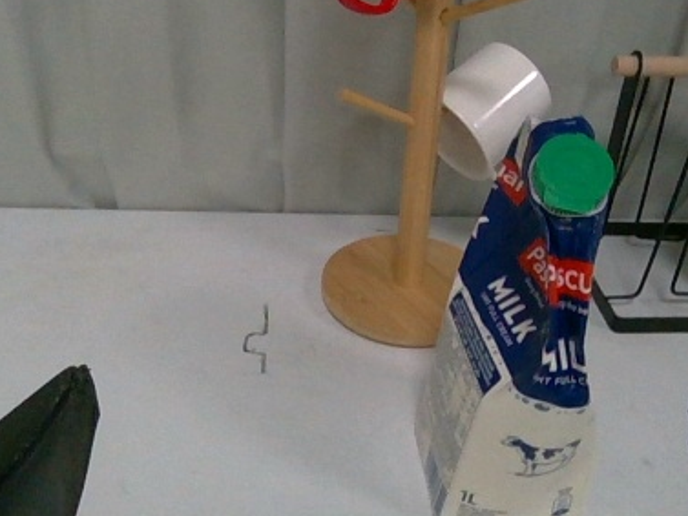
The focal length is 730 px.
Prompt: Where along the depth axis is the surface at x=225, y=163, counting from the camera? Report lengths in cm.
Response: roughly 59.9 cm

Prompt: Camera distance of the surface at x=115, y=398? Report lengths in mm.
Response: roughly 453 mm

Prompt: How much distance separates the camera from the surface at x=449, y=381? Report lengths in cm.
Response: roughly 37.6 cm

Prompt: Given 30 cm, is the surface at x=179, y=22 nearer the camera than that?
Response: no

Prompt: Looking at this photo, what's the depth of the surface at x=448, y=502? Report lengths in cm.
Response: roughly 37.5 cm

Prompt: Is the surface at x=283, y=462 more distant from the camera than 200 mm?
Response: yes

